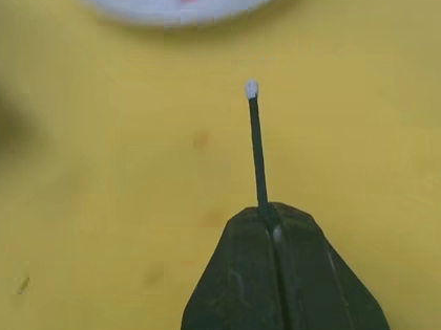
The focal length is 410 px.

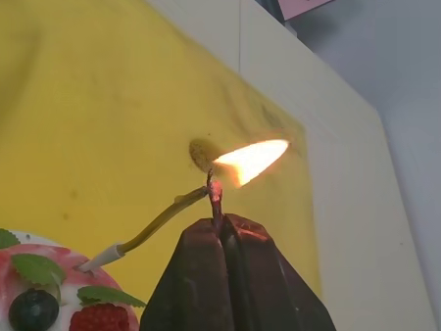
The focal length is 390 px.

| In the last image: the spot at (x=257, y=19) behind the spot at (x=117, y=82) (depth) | 0.283 m. |
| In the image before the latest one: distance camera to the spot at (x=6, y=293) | 0.121 m. |
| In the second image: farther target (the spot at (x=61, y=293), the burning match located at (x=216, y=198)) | The spot at (x=61, y=293). |
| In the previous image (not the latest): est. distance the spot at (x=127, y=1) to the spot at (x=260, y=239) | 0.132 m. |
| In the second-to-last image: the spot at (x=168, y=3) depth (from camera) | 0.167 m. |
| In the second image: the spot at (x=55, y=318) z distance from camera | 0.119 m. |
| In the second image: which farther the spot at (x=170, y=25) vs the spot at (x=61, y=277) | The spot at (x=170, y=25). |
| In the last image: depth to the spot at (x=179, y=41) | 0.400 m. |
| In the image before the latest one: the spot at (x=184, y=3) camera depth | 0.166 m. |
